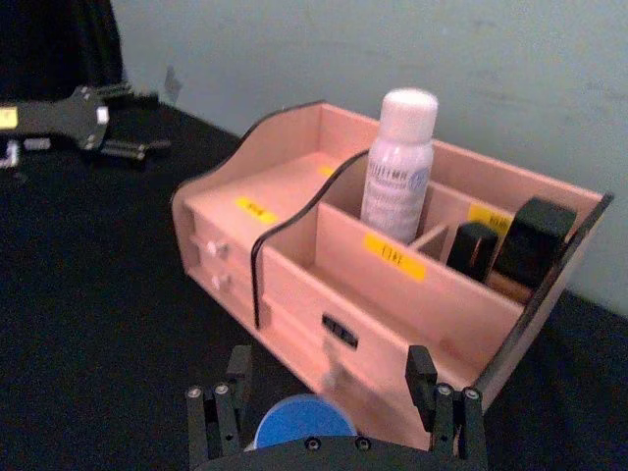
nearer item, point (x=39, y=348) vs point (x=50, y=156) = point (x=39, y=348)
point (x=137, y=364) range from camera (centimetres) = 29.8
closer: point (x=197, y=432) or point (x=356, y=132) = point (x=197, y=432)
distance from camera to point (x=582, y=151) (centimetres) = 34.1
